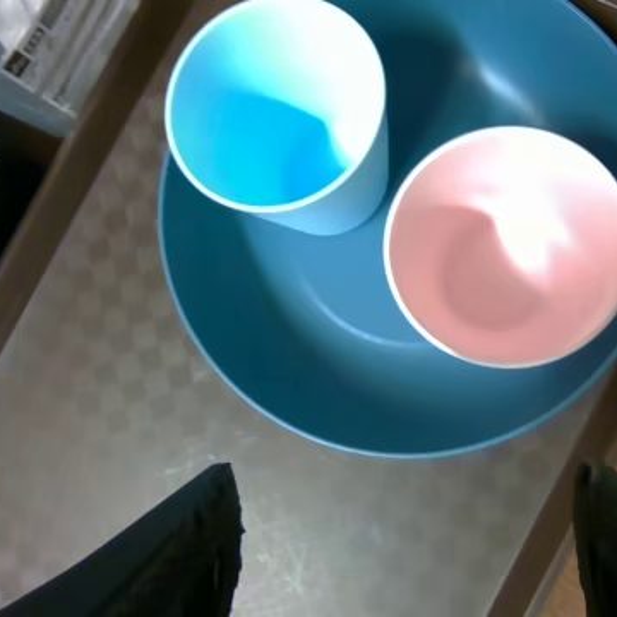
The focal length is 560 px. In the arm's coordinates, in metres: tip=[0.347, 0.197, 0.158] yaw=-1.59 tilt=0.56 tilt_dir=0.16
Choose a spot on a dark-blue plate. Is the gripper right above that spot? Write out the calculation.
Dark-blue plate: at (305, 336)
Where the gripper would land: (430, 435)
Error right in the picture: about -0.061 m
Error up in the picture: about 0.041 m
Picture right, in the arm's axes = (cos(yaw), sin(yaw)) = (cos(-1.59), sin(-1.59)) = (-0.019, -1.000)
Picture up, in the arm's axes = (-sin(yaw), cos(yaw)) = (1.000, -0.019)
Move = error right * picture right + error up * picture up = -0.061 * (-0.019, -1.000) + 0.041 * (1.000, -0.019) = (0.042, 0.060) m
Goal = tip + move = (0.347, 0.197) + (0.042, 0.060) = (0.389, 0.257) m
Length of the move = sqrt(0.042^2 + 0.060^2) = 0.073 m
Lined up (within 0.02 m)? 0.073 >= 0.02, so no
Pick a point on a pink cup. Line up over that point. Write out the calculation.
Pink cup: at (511, 228)
Where the gripper would land: (430, 435)
Error right in the picture: about 0.030 m
Error up in the picture: about 0.074 m
Picture right, in the arm's axes = (cos(yaw), sin(yaw)) = (cos(-1.59), sin(-1.59)) = (-0.019, -1.000)
Picture up, in the arm's axes = (-sin(yaw), cos(yaw)) = (1.000, -0.019)
Move = error right * picture right + error up * picture up = 0.030 * (-0.019, -1.000) + 0.074 * (1.000, -0.019) = (0.073, -0.031) m
Goal = tip + move = (0.347, 0.197) + (0.073, -0.031) = (0.420, 0.166) m
Length of the move = sqrt(0.073^2 + (-0.031)^2) = 0.079 m
Already lined up (within 0.02 m)? 0.079 >= 0.02, so no
